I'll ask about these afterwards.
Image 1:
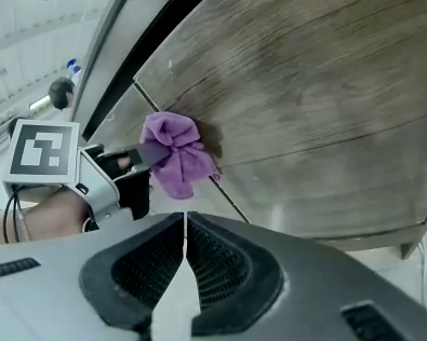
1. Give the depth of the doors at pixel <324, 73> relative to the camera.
approximately 123 mm
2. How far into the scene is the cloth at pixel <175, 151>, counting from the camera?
approximately 225 mm
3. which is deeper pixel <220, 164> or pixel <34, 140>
pixel <220, 164>
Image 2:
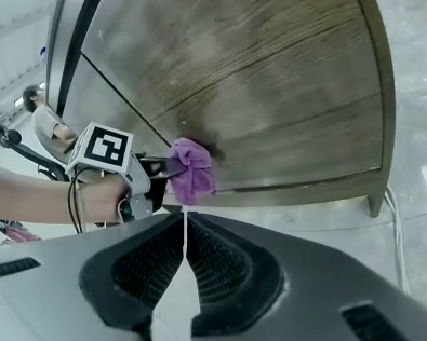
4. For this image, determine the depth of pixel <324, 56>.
approximately 134 mm
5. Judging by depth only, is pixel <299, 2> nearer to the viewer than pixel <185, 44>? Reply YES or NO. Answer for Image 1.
YES
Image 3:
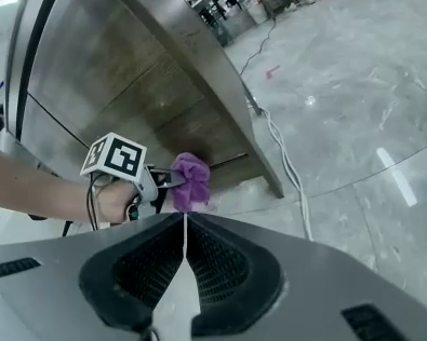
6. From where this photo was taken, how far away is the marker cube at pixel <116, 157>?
approximately 211 mm
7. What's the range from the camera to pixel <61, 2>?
approximately 96 mm
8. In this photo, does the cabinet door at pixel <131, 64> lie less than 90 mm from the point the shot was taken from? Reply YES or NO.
NO
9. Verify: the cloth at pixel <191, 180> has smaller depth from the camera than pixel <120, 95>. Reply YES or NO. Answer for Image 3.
NO
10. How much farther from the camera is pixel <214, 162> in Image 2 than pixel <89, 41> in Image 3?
184 mm
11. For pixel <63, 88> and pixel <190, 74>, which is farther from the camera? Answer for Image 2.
pixel <63, 88>
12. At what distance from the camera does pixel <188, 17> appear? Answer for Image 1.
approximately 117 mm
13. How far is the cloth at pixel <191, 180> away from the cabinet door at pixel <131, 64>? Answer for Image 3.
approximately 255 mm
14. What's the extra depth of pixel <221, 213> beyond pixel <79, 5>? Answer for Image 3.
approximately 458 mm
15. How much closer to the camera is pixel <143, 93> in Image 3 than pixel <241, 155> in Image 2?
60 mm
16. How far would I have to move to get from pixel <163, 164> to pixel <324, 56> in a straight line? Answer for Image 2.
approximately 264 mm
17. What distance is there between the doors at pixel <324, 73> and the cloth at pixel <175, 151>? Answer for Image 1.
approximately 198 mm
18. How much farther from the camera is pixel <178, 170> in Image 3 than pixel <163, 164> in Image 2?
70 mm
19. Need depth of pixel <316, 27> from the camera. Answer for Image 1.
approximately 96 mm
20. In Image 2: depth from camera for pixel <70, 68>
approximately 222 mm
